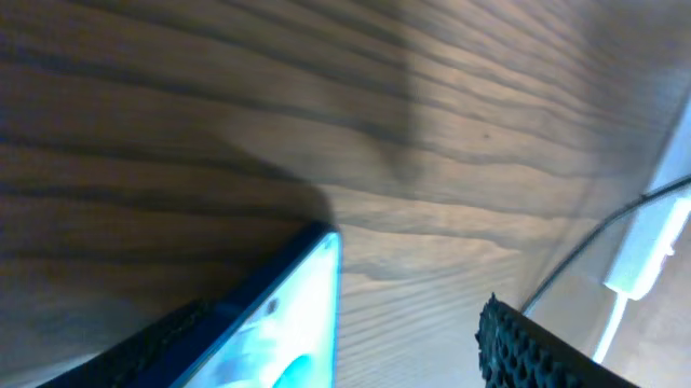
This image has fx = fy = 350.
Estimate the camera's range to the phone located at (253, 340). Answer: 0.085m.
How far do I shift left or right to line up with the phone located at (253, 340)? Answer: 0.022m to the left.
